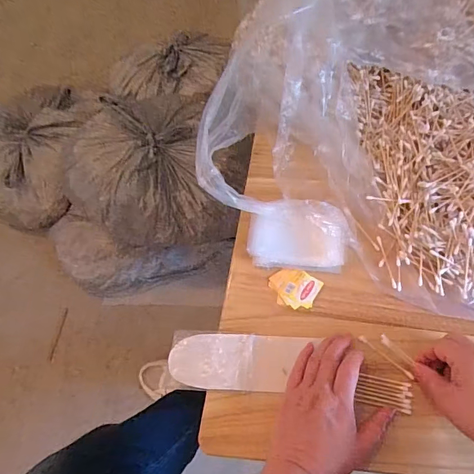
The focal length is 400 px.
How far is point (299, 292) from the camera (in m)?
0.488
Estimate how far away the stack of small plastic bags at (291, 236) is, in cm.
49.0
